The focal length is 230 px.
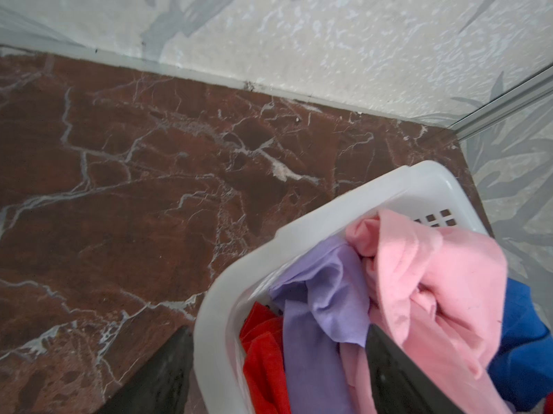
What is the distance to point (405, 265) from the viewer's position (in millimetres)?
146

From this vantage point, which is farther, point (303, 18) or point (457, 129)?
point (457, 129)

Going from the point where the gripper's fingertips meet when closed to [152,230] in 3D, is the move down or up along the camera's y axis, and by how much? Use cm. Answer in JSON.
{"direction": "up", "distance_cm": 3.2}

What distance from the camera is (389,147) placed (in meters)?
0.374

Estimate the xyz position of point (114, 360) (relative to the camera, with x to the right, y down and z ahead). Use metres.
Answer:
(-0.116, 0.102, 0.167)

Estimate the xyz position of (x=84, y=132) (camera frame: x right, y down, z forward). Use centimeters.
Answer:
(-16.5, -6.0, 20.1)

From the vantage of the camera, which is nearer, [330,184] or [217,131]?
[217,131]

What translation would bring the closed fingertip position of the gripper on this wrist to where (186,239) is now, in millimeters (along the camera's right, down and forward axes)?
(-81, -23, 115)

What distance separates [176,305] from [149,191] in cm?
9.5

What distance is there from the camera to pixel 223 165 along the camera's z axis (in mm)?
245

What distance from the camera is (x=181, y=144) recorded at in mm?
233

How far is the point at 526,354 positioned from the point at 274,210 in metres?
0.262

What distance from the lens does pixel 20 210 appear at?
169 millimetres

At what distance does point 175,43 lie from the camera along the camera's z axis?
254mm

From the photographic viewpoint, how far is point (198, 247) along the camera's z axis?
212mm

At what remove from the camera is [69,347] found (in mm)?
159

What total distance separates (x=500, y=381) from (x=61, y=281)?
387mm

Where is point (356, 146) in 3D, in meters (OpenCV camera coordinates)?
(0.119, -0.084, 0.341)

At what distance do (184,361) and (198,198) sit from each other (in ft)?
0.513

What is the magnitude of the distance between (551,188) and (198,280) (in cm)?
59.6

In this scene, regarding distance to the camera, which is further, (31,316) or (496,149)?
(496,149)

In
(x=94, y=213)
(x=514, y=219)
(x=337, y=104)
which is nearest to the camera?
(x=94, y=213)

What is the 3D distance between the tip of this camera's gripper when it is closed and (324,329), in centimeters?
6.1

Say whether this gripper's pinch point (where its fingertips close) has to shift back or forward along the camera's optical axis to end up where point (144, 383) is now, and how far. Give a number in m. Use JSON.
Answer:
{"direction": "back", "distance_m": 0.028}

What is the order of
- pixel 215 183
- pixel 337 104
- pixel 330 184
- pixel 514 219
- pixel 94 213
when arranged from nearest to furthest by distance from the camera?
pixel 94 213, pixel 215 183, pixel 330 184, pixel 337 104, pixel 514 219

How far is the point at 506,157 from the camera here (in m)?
0.456

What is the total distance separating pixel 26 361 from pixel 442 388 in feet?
0.833
